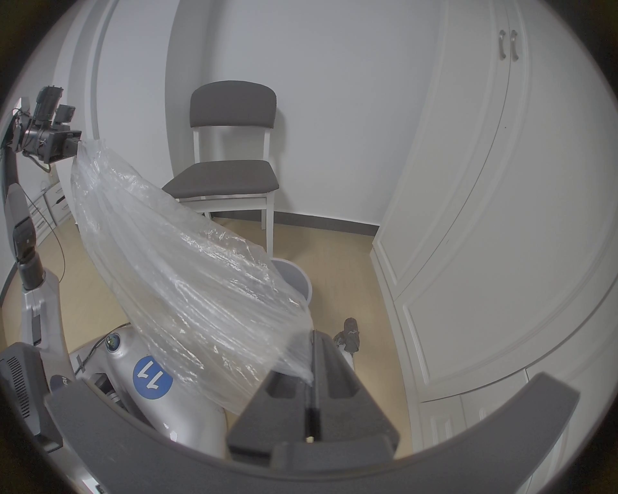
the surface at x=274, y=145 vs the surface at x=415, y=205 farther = the surface at x=274, y=145
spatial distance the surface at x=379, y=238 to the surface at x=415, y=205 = 31.4 centimetres
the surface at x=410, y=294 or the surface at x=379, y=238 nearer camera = the surface at x=410, y=294
